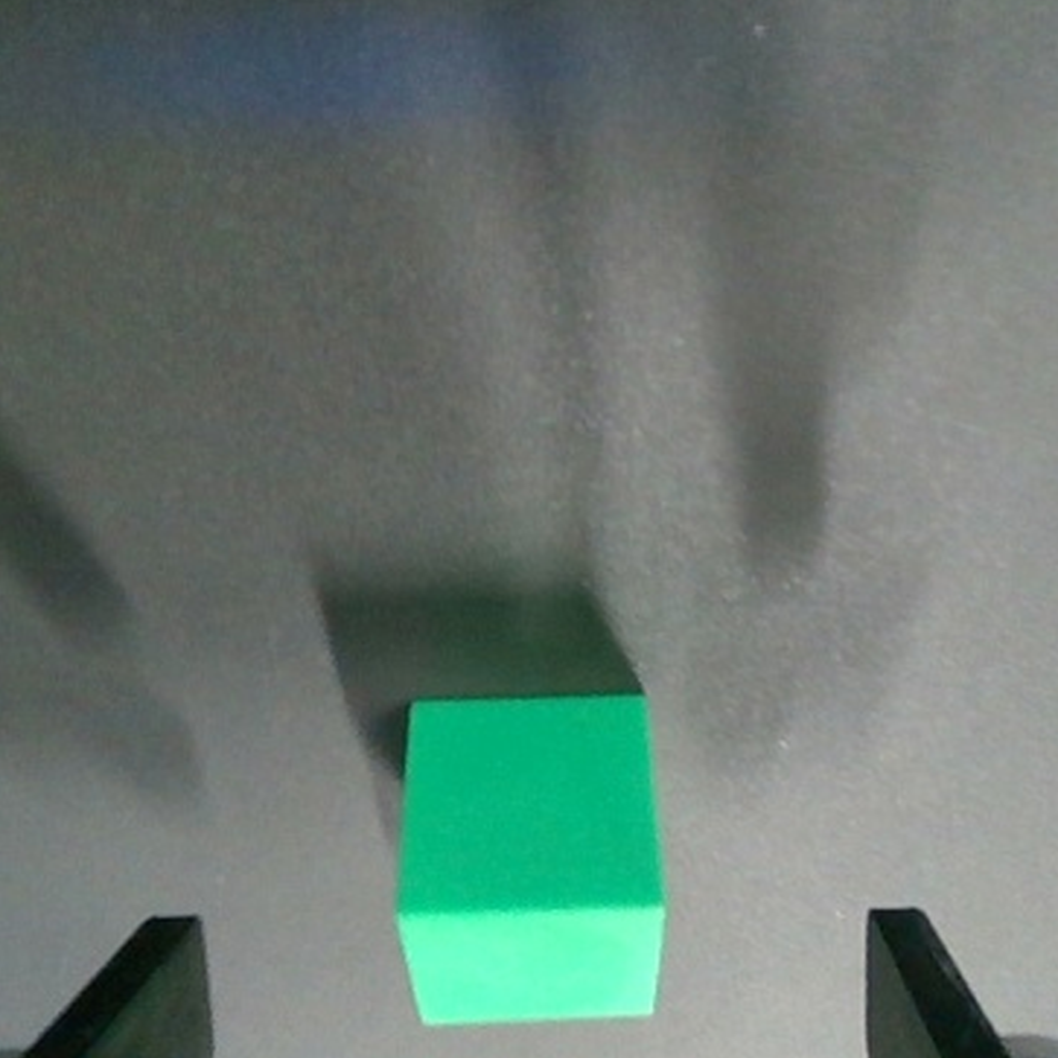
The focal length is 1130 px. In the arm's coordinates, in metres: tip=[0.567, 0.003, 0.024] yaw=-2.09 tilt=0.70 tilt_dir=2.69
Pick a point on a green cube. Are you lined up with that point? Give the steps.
Green cube: at (531, 855)
Spot straight below the gripper: (541, 987)
Offset right in the picture ~ 0.000 m
Offset up in the picture ~ 0.025 m
Picture right, in the arm's axes = (cos(yaw), sin(yaw)) = (cos(-2.09), sin(-2.09)) = (-0.496, -0.868)
Picture up, in the arm's axes = (-sin(yaw), cos(yaw)) = (0.868, -0.496)
Move = offset right * picture right + offset up * picture up = 0.000 * (-0.496, -0.868) + 0.025 * (0.868, -0.496) = (0.022, -0.012) m
Goal = tip + move = (0.567, 0.003) + (0.022, -0.012) = (0.589, -0.009) m
Distance to move = sqrt(0.022**2 + (-0.012)**2) = 0.025 m
Lined up (within 0.02 m)? 0.025 >= 0.02, so no
